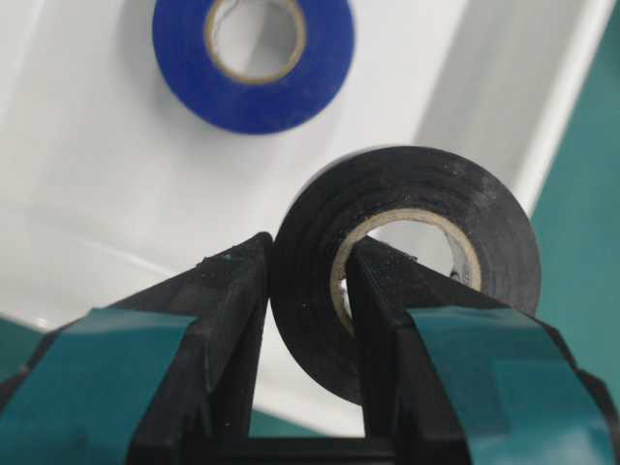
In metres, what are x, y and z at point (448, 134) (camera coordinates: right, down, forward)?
(0.061, -0.039, 0.253)

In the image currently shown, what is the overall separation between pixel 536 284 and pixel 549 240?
0.441ft

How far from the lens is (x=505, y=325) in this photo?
0.288 feet

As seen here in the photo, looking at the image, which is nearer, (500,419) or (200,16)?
(500,419)

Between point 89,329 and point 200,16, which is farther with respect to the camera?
point 200,16

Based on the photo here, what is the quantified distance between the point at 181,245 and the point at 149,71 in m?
0.07

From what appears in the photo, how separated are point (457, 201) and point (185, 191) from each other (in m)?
0.14

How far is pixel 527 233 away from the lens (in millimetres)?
137

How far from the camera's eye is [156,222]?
249mm

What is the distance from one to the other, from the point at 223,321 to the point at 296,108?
14.5cm

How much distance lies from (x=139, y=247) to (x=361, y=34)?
12.4cm

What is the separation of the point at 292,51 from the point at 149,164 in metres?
0.07

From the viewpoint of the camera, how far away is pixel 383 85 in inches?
9.85

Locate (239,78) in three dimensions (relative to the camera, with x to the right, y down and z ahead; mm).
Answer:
(-22, -55, 227)

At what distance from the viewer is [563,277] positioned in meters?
0.26

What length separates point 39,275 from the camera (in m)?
0.24

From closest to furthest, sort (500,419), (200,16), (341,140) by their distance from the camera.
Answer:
(500,419)
(200,16)
(341,140)

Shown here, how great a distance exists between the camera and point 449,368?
0.08m

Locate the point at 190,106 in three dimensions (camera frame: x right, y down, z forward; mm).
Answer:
(-41, -45, 227)

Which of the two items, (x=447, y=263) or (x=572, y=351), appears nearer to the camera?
(x=447, y=263)

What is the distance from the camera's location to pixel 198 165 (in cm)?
24.9

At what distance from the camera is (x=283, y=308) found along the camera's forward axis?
0.469 feet

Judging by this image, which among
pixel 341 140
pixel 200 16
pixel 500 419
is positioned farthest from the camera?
pixel 341 140
